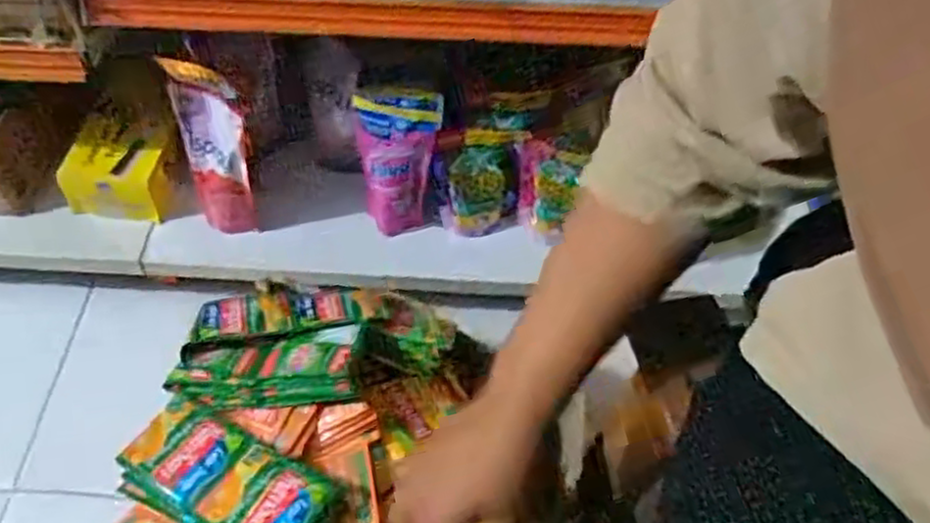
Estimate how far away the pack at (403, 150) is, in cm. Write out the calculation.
Endpoints: (398, 81), (397, 236)
Physical size ≈ 18.4 cm
Size in pixels = sqrt((398 - 397)^2 + (236 - 81)^2) = 155 px
Focal length ≈ 720 px
Depth = focal length * physical size / size in pixels = 720 * 18.4 / 155 = 85.5 cm
